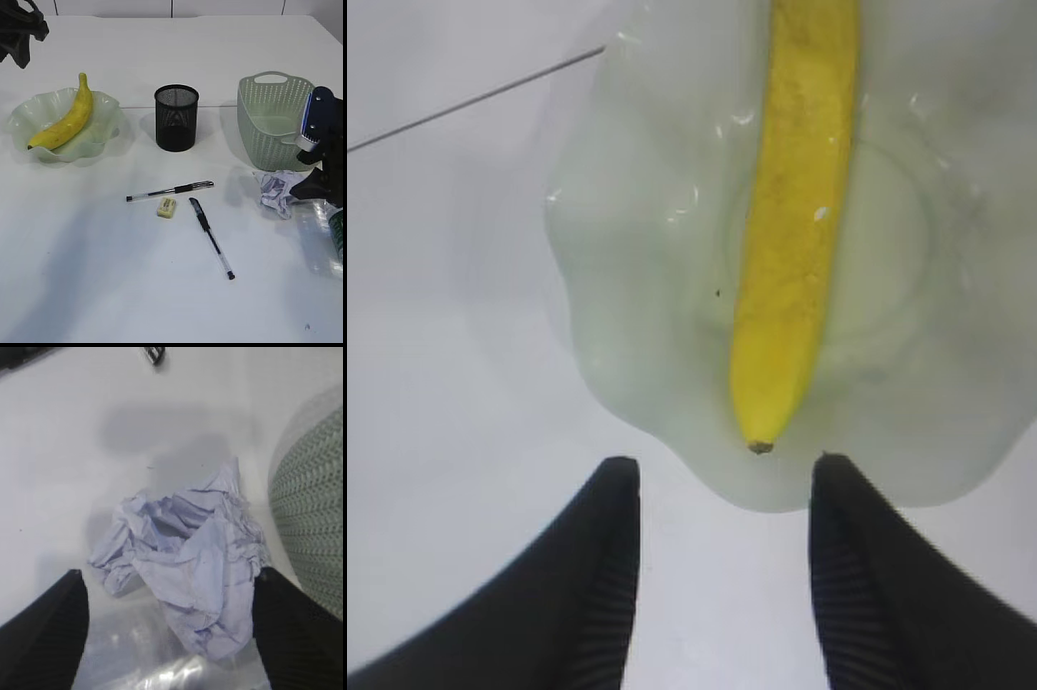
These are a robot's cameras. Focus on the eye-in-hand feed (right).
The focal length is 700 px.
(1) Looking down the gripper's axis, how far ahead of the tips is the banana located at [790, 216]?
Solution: That'd be 7.0 in.
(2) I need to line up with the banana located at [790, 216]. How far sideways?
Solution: Just about 1.1 in to the right.
